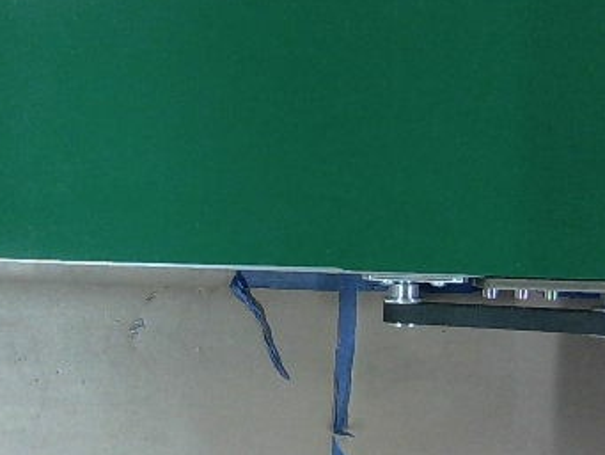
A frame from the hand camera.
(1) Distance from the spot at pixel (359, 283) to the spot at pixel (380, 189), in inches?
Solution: It comes to 3.4 in.
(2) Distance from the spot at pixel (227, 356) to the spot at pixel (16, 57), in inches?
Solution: It comes to 7.6 in.
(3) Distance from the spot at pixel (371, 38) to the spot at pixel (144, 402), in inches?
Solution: It comes to 9.2 in.
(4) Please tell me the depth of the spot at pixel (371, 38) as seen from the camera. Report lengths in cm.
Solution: Depth: 39.5 cm.
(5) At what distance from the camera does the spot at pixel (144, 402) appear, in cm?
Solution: Roughly 46.0 cm from the viewpoint.
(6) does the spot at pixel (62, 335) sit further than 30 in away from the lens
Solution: No
